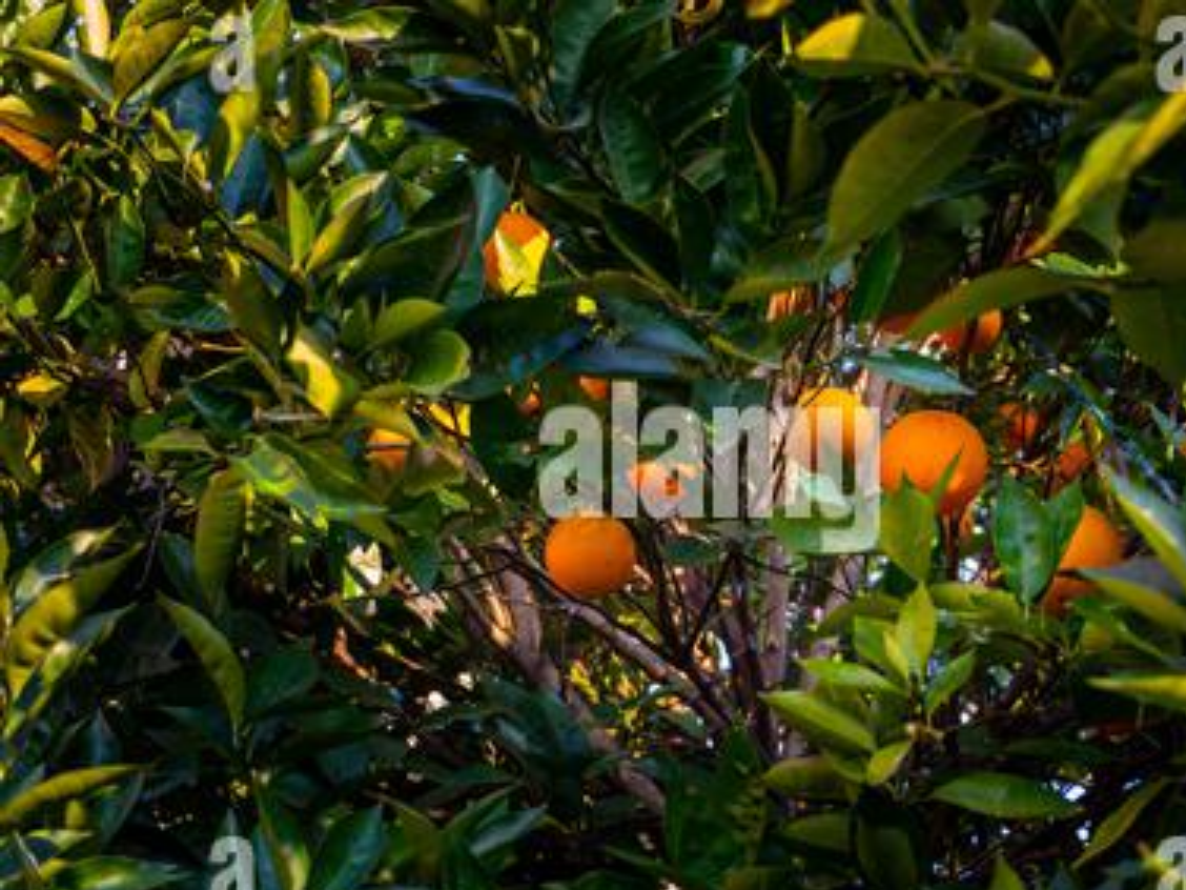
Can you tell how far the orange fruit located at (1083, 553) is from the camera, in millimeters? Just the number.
1741
